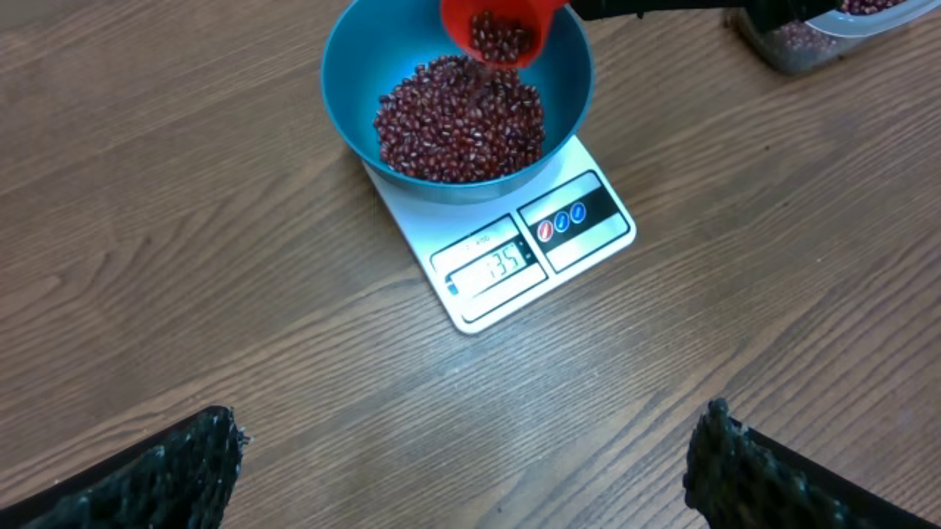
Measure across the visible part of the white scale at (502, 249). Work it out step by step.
Physical size ≈ 15.2 cm
Opposite edges: (415, 254), (589, 155)
Size in pixels = sqrt((589 - 415)^2 + (254 - 155)^2) = 200 px
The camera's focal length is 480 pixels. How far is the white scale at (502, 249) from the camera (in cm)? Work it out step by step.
Depth = focal length * physical size / size in pixels = 480 * 15.2 / 200 = 36.5 cm
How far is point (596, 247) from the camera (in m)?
0.350
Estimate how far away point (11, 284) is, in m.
0.355
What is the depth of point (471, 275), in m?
0.340
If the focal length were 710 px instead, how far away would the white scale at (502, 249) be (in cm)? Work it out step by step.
Depth = focal length * physical size / size in pixels = 710 * 15.2 / 200 = 54.0 cm
